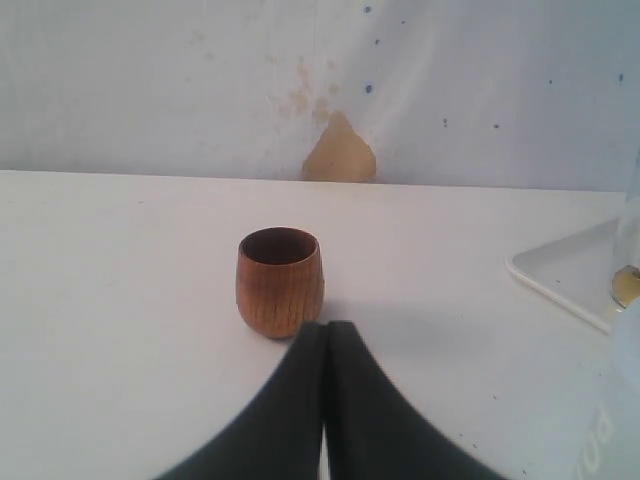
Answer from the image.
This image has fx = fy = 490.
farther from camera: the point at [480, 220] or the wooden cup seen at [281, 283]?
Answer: The point at [480, 220] sits farther back.
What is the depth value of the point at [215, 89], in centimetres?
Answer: Depth: 67.0 centimetres.
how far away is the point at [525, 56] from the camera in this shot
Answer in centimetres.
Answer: 63.7 centimetres or so.
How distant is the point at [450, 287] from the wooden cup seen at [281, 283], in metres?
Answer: It comes to 0.192 metres.
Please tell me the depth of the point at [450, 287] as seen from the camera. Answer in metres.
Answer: 0.484 metres.
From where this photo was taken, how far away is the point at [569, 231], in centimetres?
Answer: That's 59.9 centimetres.
